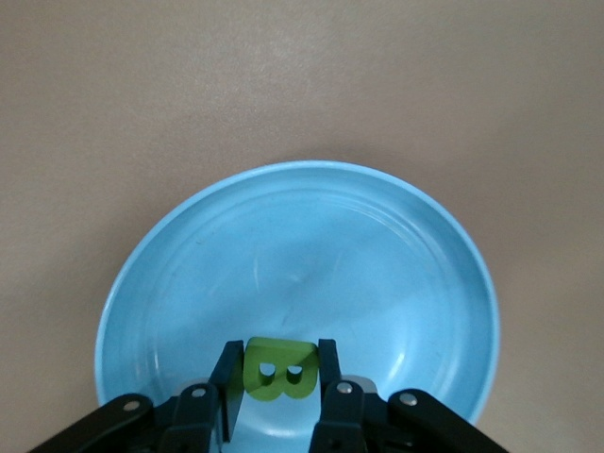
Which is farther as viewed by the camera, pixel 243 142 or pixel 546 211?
pixel 546 211

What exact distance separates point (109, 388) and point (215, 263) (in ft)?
0.24

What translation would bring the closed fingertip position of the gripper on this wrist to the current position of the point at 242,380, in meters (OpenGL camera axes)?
(-0.015, -0.003, 0.014)

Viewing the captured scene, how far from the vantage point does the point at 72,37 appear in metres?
0.16

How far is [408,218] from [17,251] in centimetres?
18.8

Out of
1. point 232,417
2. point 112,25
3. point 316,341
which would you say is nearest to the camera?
point 232,417

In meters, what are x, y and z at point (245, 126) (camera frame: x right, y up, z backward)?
(-0.028, 0.048, -0.175)

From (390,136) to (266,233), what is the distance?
0.08 metres

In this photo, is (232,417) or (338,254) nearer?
(232,417)

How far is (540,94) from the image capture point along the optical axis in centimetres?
19.1

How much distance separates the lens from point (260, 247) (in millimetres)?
183

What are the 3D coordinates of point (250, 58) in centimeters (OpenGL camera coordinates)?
(-2.5, 7.9, -16.9)

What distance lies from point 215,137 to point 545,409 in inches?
10.14

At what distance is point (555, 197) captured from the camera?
0.20m

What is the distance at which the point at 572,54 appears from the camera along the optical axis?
0.620 feet

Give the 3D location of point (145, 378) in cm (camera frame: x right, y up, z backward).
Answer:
(-8.0, -7.6, -18.3)

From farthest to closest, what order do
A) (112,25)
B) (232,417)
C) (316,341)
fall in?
(316,341) → (112,25) → (232,417)

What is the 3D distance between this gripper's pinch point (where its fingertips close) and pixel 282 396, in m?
0.05

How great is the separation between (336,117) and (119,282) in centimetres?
12.5

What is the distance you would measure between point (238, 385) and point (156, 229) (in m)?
0.07

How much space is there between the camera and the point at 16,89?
158 mm

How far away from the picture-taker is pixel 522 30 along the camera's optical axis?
0.601 ft

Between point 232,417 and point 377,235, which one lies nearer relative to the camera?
point 232,417

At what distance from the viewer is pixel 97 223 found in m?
0.17

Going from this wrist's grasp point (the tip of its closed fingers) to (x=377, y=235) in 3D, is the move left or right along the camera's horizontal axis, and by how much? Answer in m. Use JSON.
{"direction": "right", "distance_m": 0.049}

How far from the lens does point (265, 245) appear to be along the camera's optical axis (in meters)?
0.18

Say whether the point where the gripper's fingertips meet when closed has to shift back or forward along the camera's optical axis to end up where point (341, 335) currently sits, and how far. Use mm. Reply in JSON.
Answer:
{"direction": "forward", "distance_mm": 33}
